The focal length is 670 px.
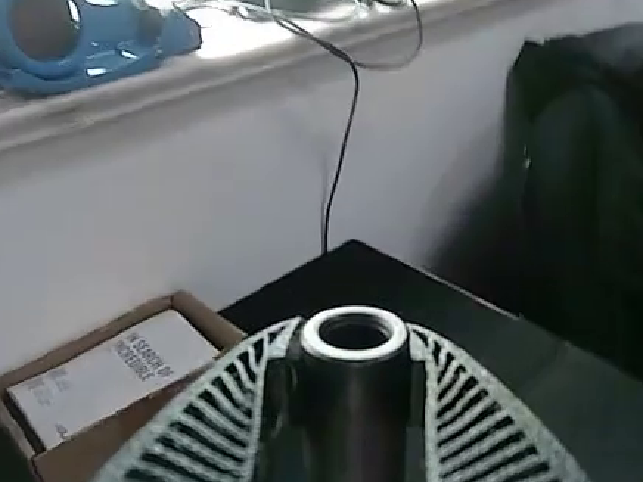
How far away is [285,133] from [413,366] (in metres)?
0.593

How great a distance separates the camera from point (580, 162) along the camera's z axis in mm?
786

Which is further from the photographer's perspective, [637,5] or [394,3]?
[637,5]

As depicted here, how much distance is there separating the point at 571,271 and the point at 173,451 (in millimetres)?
787

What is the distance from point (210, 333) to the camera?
591 mm

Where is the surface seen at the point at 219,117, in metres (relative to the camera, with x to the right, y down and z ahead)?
(-0.096, -0.117, 0.637)

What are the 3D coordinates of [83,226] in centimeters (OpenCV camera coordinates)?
(-20.1, -1.3, 58.5)

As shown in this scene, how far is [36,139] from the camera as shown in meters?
0.515

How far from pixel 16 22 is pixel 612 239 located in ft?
2.171

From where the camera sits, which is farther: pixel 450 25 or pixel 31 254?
pixel 450 25

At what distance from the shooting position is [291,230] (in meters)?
0.751

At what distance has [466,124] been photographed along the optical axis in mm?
912

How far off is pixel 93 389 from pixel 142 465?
19.10 inches

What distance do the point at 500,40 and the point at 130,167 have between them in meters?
0.550

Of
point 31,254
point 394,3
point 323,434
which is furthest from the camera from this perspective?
point 394,3

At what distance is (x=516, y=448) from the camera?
3.77 inches

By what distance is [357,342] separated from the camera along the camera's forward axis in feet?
0.431

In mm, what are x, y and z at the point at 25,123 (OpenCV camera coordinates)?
(-212, -85, 500)

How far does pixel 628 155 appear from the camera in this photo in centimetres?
78.3

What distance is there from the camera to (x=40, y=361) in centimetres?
59.0

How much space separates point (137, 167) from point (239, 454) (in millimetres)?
532

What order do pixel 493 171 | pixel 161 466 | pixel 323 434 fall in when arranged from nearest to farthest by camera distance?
pixel 161 466 → pixel 323 434 → pixel 493 171

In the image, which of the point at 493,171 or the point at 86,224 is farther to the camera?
the point at 493,171
